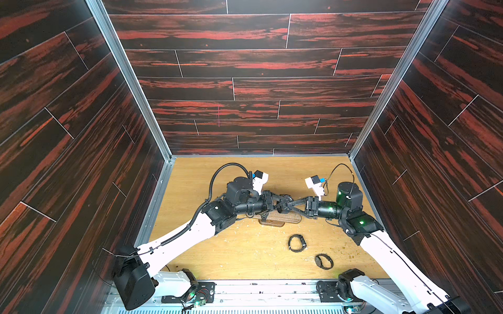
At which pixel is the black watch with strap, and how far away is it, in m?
(304, 244), 0.838 m
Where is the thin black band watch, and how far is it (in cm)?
(317, 259), 81.5 cm
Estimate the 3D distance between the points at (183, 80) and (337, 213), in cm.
84.4
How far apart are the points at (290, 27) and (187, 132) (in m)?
0.710
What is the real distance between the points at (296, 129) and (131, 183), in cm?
89.6
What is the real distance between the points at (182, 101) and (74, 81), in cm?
40.3
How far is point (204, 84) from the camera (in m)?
0.888
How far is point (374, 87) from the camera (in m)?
0.914
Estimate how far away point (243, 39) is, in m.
0.743
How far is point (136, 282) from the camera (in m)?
0.384
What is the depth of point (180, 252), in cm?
47.4
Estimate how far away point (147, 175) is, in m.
1.030
